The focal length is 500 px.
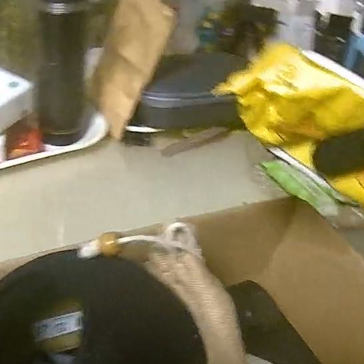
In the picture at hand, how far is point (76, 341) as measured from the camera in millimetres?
293

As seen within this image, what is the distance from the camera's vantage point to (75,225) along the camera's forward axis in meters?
0.54

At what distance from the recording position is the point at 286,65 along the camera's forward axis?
0.22 m

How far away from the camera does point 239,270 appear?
35.4 centimetres

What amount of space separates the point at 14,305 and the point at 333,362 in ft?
0.72

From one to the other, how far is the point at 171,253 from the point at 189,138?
0.45 metres

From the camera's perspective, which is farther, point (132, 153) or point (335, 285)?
point (132, 153)

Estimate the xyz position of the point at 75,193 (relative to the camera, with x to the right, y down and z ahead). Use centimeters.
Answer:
(-12.8, 1.2, 58.2)

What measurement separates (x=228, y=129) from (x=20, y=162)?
0.31 metres

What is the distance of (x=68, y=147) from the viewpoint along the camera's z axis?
63.3 centimetres

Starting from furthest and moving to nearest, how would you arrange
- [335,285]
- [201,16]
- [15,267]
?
1. [201,16]
2. [335,285]
3. [15,267]

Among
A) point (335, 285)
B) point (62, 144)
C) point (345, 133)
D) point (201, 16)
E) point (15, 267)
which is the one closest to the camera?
point (345, 133)

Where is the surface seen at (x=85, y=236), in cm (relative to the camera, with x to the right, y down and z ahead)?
(-10.4, 5.7, 52.6)

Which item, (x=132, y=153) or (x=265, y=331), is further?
(x=132, y=153)

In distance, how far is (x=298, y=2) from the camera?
0.77m

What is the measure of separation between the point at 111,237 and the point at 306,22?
681 millimetres

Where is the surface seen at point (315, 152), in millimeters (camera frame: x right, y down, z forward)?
(62, -15, 225)

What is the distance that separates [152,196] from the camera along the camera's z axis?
0.60 m

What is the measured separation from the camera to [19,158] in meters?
0.59

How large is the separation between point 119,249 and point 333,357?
0.598 feet

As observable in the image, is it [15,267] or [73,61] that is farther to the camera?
[73,61]

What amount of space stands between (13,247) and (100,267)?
0.30 meters

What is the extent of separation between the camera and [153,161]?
0.65 metres
